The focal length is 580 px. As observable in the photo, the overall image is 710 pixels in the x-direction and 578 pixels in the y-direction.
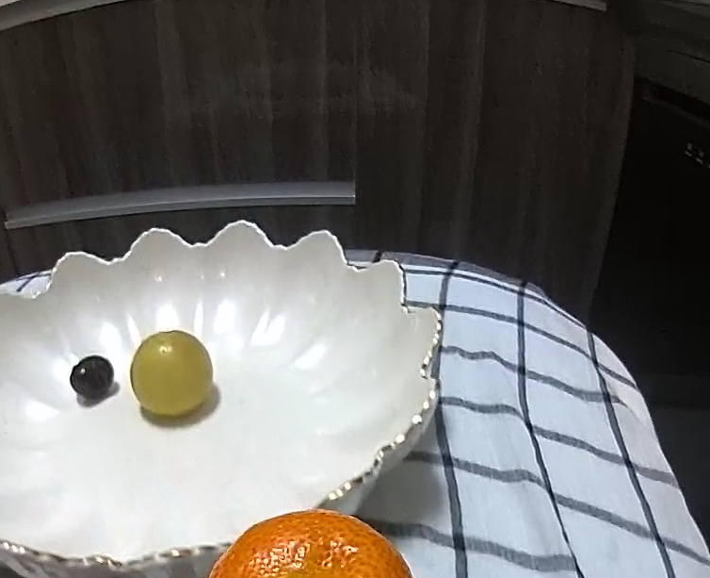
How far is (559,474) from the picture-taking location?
10.91 inches

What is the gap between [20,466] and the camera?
0.27 m

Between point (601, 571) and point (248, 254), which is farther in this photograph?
point (248, 254)

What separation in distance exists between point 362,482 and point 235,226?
252 mm

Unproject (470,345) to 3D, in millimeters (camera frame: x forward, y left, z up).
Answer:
(383, -77, -36)

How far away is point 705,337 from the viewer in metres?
0.59

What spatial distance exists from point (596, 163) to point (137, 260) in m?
0.72

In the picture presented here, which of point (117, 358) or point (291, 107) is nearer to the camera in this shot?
point (117, 358)

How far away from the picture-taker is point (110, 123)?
31.41 inches

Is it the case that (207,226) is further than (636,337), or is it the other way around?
(207,226)

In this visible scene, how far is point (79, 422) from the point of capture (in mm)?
305

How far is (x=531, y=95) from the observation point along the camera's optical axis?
80.1 cm

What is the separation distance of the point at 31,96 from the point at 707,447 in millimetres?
1032

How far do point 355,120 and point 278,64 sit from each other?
5.33 inches

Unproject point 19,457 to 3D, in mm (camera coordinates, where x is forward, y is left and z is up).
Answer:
(272, 186, -84)

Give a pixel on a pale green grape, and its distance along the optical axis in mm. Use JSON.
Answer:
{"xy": [171, 373], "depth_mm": 296}

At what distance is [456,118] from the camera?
820 mm

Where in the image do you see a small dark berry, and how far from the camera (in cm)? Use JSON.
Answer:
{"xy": [93, 378], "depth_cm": 31.6}

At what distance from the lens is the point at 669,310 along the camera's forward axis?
683 mm
